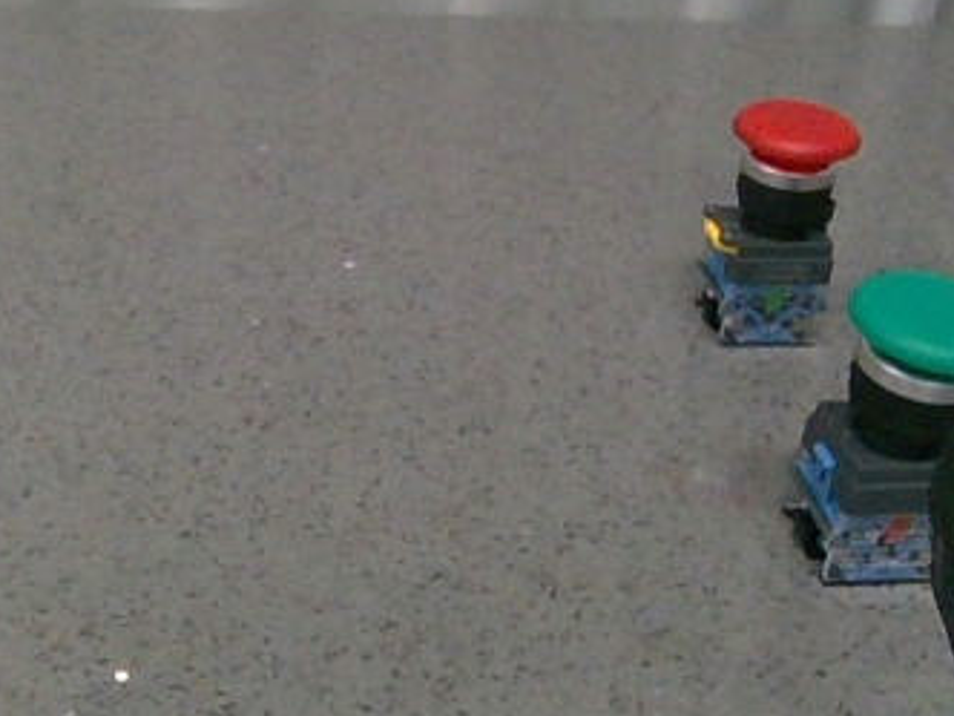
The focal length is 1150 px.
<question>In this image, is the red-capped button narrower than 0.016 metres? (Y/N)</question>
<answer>N</answer>
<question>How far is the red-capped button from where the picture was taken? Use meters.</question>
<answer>The distance between the lens and the red-capped button is 0.357 metres.</answer>
